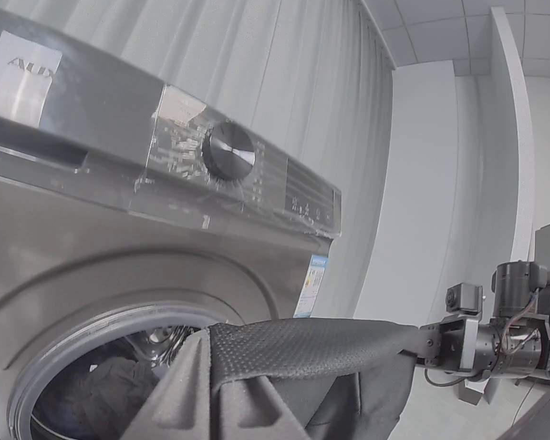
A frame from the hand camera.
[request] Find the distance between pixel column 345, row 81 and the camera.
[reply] 162.1 cm
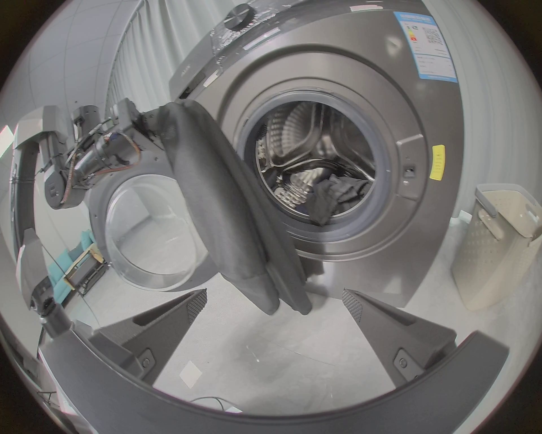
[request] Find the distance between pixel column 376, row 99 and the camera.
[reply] 14.7 cm
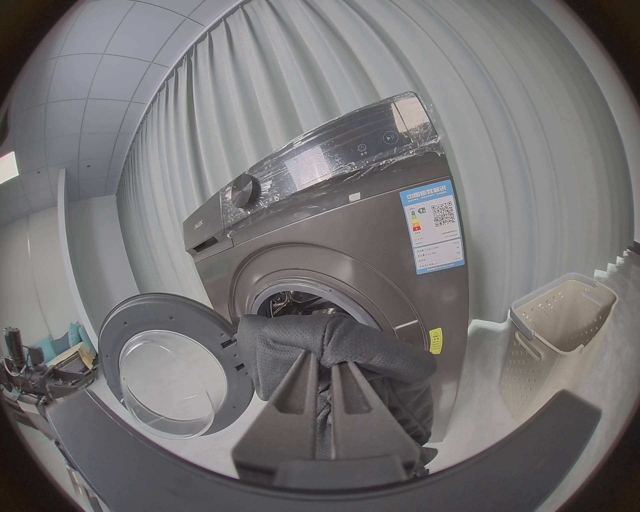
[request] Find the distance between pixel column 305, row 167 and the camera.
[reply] 22.9 cm
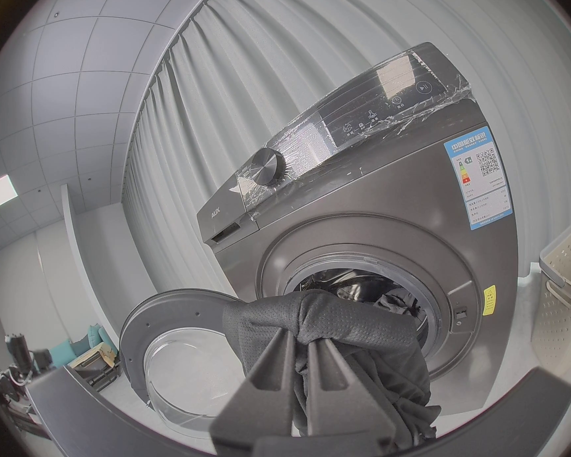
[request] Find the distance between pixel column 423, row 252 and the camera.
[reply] 19.0 cm
